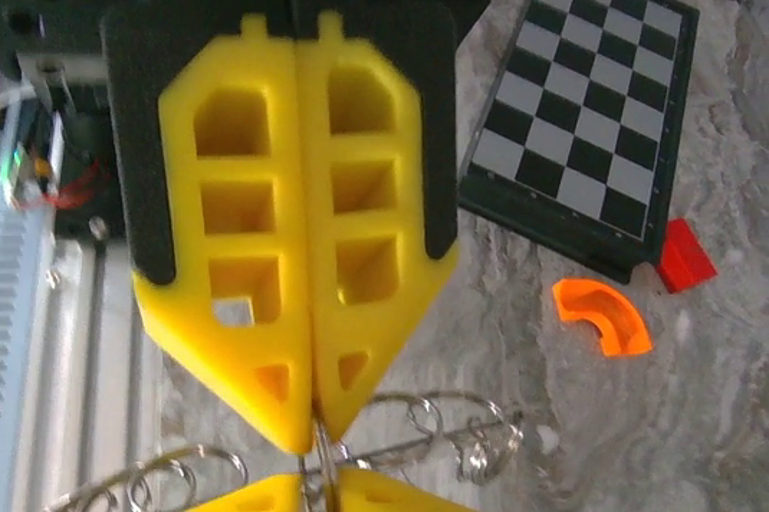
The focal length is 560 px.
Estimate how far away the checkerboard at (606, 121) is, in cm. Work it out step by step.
True size ~ 18.3 cm
Endpoints: (498, 79), (678, 149)
Apparent size = sqrt((678 - 498)**2 + (149 - 79)**2) = 193 px
Distance = focal length * true size / apparent size = 560 * 18.3 / 193 = 53.1 cm
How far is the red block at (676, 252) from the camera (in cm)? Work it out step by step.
True size ~ 5.0 cm
Endpoints: (666, 234), (695, 285)
Apparent size = sqrt((695 - 666)**2 + (285 - 234)**2) = 59 px
Distance = focal length * true size / apparent size = 560 * 5.0 / 59 = 47.5 cm
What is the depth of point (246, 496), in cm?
8.1
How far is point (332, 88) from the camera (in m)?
0.09
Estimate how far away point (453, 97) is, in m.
0.09
